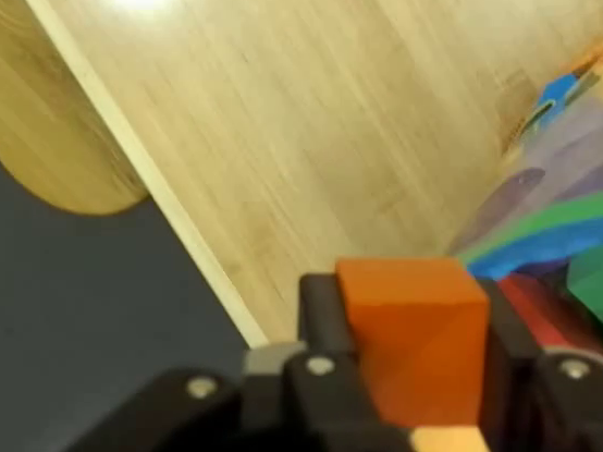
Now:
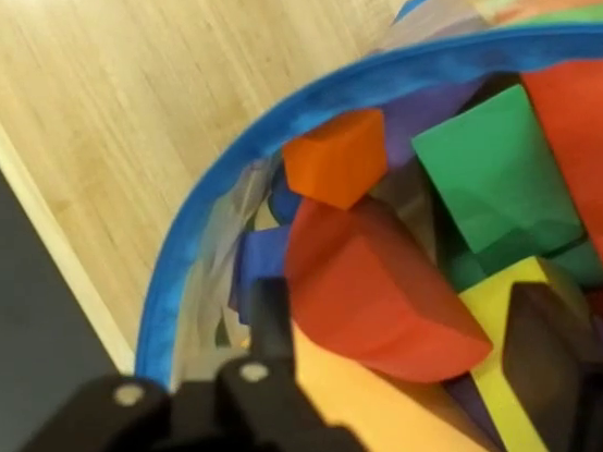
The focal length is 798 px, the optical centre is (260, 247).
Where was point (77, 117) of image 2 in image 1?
[246, 192]
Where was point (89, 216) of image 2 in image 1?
[260, 277]
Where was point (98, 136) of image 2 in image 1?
[265, 208]
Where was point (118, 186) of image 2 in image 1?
[284, 250]
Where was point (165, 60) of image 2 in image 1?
[323, 139]
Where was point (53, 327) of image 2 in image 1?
[200, 348]
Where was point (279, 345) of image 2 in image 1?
on the gripper
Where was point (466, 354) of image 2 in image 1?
out of view
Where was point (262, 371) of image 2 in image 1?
on the gripper
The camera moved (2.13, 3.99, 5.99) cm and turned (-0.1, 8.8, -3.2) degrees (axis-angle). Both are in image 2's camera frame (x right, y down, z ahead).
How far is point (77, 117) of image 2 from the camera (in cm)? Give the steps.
Match in image 1: (246, 192)
Lens distortion: small
With the camera's turn undone = (246, 192) rotated by (0.1, -8.8, 3.2) degrees = (125, 186)
Disparity in y = 186 - 117 = 69 px
Pixels from centre = 186 - 247 = -61 px
Depth = (focal length · move down - pixels from centre · move ahead) / disparity = (798 · 3.99 - (-61) · 5.99) / 69 = (3184.02 - (-365.39)) / 69 = 3549.41 / 69 = 51.4 cm
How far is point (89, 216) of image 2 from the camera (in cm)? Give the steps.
Match in image 1: (260, 277)
Lens distortion: small
With the camera's turn undone = (260, 277) rotated by (0.1, -8.8, 3.2) degrees = (135, 272)
Disparity in y = 272 - 216 = 56 px
Pixels from centre = 272 - 247 = 25 px
Depth = (focal length · move down - pixels from centre · move ahead) / disparity = (798 · 3.99 - 25 · 5.99) / 56 = (3184.02 - 149.75) / 56 = 3034.27 / 56 = 54.2 cm
